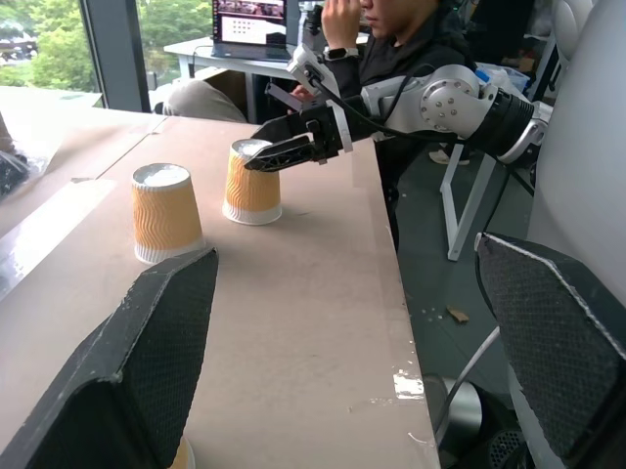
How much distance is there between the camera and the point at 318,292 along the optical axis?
1.226 ft

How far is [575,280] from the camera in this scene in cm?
7.0

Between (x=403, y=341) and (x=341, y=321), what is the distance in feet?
0.18

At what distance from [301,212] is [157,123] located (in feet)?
1.24

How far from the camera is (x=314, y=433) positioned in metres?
0.26

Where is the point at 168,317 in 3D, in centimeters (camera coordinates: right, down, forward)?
(-2.7, 1.5, 7.1)

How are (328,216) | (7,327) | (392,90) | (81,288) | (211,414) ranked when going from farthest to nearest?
(328,216), (392,90), (81,288), (7,327), (211,414)

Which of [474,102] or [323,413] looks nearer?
[323,413]

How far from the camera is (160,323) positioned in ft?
0.22

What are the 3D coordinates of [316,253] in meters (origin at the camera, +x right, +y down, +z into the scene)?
(0.004, 0.019, 0.423)

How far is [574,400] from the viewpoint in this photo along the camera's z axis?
0.07 meters

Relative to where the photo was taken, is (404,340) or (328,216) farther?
(328,216)

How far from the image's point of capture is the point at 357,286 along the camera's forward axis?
0.39 meters

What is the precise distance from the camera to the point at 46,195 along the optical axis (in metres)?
0.47

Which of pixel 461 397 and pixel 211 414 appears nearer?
pixel 211 414

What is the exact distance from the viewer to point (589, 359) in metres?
0.06

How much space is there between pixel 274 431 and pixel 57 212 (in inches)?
14.21

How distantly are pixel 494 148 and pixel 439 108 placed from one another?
0.07 m

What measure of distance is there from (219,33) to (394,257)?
1416mm

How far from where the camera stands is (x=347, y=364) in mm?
309

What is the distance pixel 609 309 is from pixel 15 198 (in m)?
0.56

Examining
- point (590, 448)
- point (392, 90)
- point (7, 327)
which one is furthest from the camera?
point (392, 90)

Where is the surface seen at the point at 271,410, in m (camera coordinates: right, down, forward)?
(-0.029, 0.123, 0.271)
